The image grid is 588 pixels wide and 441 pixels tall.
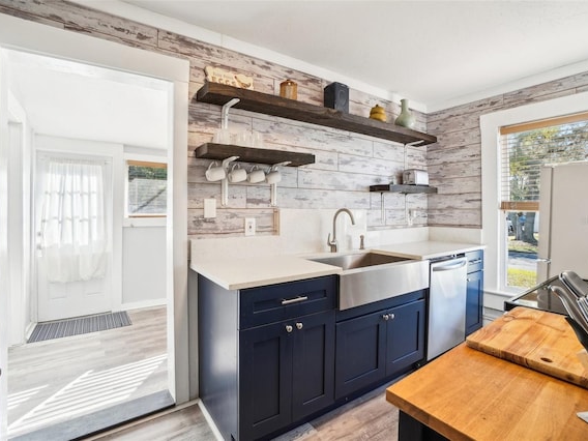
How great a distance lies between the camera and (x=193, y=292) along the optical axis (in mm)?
1925

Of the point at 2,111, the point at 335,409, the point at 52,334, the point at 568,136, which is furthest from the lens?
the point at 52,334

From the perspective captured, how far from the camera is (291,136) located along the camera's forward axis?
2.39 metres

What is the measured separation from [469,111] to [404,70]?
1.02m

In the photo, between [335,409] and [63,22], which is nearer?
[63,22]

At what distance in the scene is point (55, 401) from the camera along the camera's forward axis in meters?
1.96

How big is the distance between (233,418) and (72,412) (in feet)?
3.75

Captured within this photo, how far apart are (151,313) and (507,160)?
14.1ft

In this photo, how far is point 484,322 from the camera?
3.04 meters

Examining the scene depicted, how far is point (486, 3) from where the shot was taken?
1.77 metres

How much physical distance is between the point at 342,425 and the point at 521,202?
2513 mm

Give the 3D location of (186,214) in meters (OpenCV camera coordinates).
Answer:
(-0.68, -0.04, 1.91)

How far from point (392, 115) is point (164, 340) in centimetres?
322

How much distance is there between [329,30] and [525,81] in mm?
1987

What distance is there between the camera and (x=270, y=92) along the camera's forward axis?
89.0 inches

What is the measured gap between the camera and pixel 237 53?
6.92 ft

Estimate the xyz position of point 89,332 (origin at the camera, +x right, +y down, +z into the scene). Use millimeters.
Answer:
(-2146, 1177, 3114)

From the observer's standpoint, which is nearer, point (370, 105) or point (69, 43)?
point (69, 43)

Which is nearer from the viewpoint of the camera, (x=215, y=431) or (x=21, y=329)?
(x=215, y=431)

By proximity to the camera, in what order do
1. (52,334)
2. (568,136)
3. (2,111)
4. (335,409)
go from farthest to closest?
(52,334) → (568,136) → (335,409) → (2,111)

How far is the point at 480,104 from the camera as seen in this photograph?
10.0 ft

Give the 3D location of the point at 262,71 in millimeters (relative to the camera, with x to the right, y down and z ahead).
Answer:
(-235, -1096, 2221)

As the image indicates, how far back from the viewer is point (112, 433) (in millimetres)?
1673
